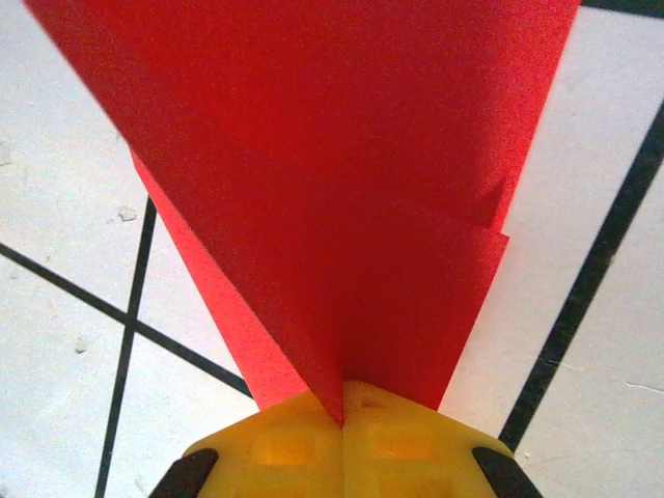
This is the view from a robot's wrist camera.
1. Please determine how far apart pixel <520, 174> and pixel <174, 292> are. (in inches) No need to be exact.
That's roughly 3 in.
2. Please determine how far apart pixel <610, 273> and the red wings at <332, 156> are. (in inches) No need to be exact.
That's roughly 2 in.
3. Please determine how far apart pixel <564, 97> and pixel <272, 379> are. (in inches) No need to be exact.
That's roughly 3 in.
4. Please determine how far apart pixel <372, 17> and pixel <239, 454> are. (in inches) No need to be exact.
That's roughly 3 in.
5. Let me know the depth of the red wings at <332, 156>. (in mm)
Depth: 84 mm.
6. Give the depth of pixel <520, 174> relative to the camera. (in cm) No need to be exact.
Roughly 7 cm.
